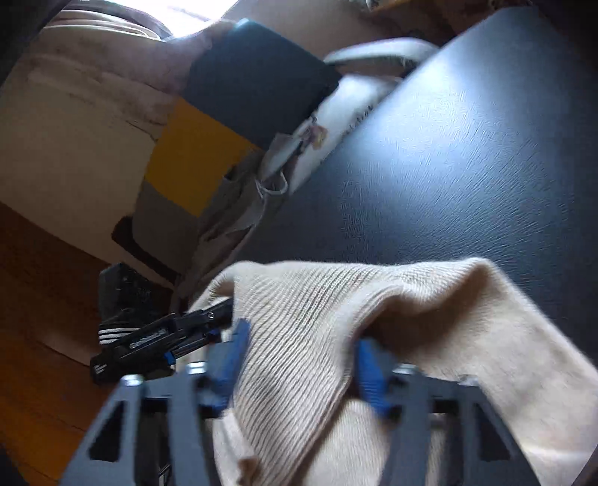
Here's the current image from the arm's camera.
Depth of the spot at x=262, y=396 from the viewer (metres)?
Somewhere near 0.090 metres.
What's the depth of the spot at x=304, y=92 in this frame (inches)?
Somewhere near 23.4 inches.
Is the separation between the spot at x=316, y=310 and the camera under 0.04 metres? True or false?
false
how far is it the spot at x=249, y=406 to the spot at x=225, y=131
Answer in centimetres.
Around 80.4 centimetres, point to point.
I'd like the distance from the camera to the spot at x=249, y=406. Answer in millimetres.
Its depth is about 88 millimetres.
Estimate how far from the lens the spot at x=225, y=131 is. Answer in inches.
The depth is 26.6 inches.
